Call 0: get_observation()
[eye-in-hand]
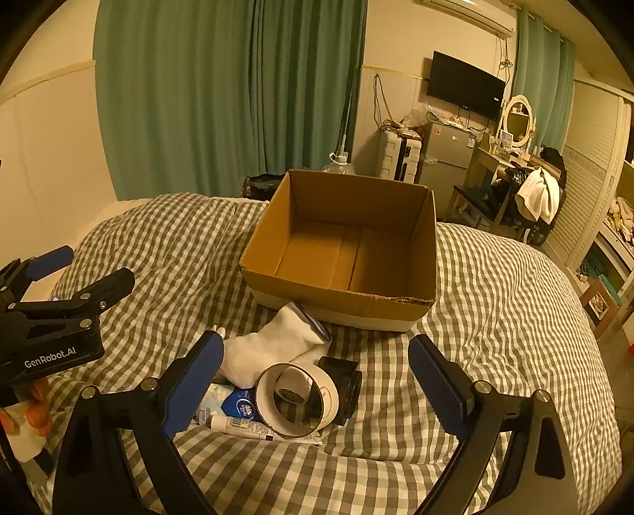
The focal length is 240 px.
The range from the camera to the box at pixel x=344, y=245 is 0.4 m.
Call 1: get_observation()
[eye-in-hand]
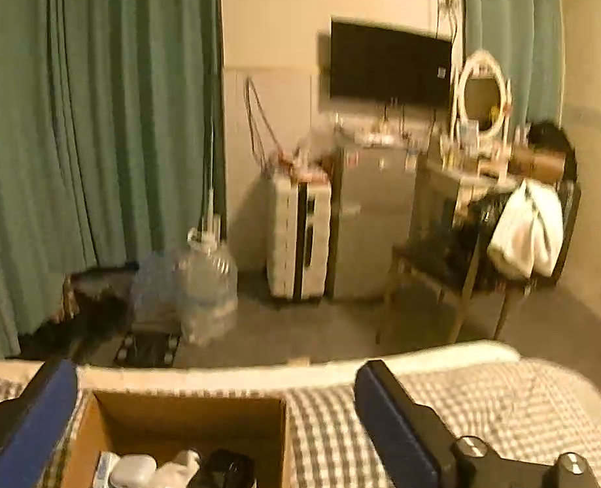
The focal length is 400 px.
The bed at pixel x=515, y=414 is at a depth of 0.6 m.
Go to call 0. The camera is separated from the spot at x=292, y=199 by 0.4 m.
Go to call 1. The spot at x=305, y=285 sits 2.0 m from the camera.
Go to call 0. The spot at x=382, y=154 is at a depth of 1.7 m.
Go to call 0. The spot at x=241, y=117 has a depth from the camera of 1.7 m.
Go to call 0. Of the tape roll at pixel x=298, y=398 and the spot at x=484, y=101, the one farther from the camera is the spot at x=484, y=101.
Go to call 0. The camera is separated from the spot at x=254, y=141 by 2.0 m.
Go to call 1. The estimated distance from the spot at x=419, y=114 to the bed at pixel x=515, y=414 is 2.0 m.
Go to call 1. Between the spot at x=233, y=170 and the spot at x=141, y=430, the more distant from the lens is the spot at x=233, y=170.
